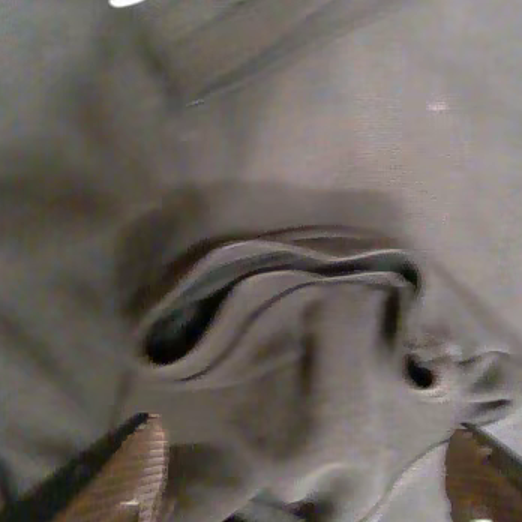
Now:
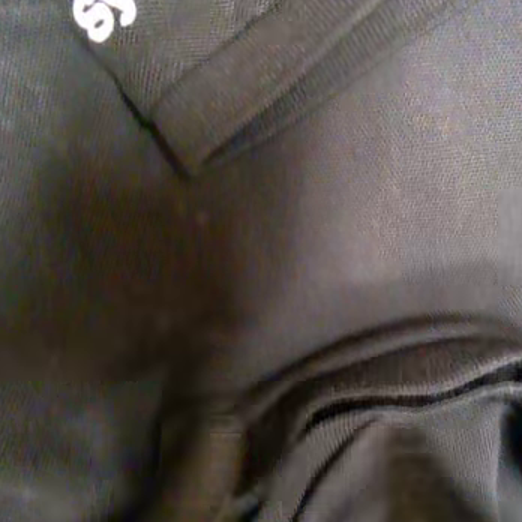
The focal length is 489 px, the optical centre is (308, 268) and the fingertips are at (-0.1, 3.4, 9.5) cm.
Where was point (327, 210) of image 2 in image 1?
[274, 143]
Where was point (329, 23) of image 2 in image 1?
[289, 13]
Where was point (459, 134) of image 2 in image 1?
[370, 102]
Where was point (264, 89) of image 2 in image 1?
[240, 53]
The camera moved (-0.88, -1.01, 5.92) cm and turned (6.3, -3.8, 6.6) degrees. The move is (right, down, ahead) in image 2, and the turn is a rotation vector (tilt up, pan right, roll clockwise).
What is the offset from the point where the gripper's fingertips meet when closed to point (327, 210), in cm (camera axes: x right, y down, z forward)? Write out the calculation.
Match in image 1: (274, 143)
Lens distortion: small
Without the rotation = (274, 143) rotated by (-6.3, 3.8, -6.6) degrees = (296, 202)
Shift in x = 296 - 327 = -31 px
Pixels from centre = 296 - 308 = -12 px
Depth = (focal length × move right - pixels from centre × move ahead) / shift = (489 × (-0.88) - (-12) × 5.92) / (-31) = (-430.32 - (-71.04)) / (-31) = -359.28 / (-31) = 11.6 cm
Right of the camera = (x - centre x) × depth / focal length = (327 - 308) × 11.6 / 489 = 0.5 cm
Down from the camera = (y - centre y) × depth / focal length = (210 - 268) × 11.6 / 489 = -1.4 cm
From the fingertips = (right, down, depth) - fingertips = (0.5, -1.4, 11.6) - (-0.1, 3.4, 9.5) = (0.6, -4.8, 2.1) cm
Between the fingers? no
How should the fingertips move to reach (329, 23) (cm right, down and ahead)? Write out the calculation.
Match in image 1: (289, 13)
Lens distortion: small
Without the rotation = (289, 13) rotated by (-6.3, 3.8, -6.6) degrees = (297, 80)
Shift in y = 80 - 23 = 57 px
Pixels from centre = 80 - 268 = -188 px
Depth = (focal length × move down - pixels from centre × move ahead) / shift = (489 × (-1.01) - (-188) × 5.92) / 57 = (-493.89 - (-1112.96)) / 57 = 619.07 / 57 = 10.9 cm
Right of the camera = (x - centre x) × depth / focal length = (329 - 308) × 10.9 / 489 = 0.5 cm
Down from the camera = (y - centre y) × depth / focal length = (23 - 268) × 10.9 / 489 = -5.5 cm
From the fingertips = (right, down, depth) - fingertips = (0.5, -5.5, 10.9) - (-0.1, 3.4, 9.5) = (0.6, -8.9, 1.4) cm
Between the fingers? no
